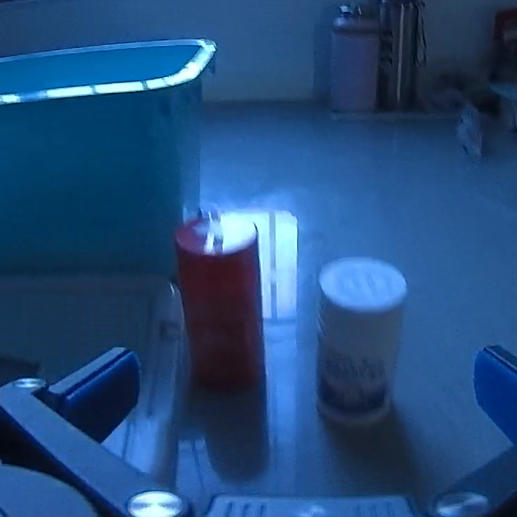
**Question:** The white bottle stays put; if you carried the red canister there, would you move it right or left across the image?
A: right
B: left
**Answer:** A

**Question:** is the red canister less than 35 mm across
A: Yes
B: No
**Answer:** B

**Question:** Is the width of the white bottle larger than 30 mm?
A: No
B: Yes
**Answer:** B

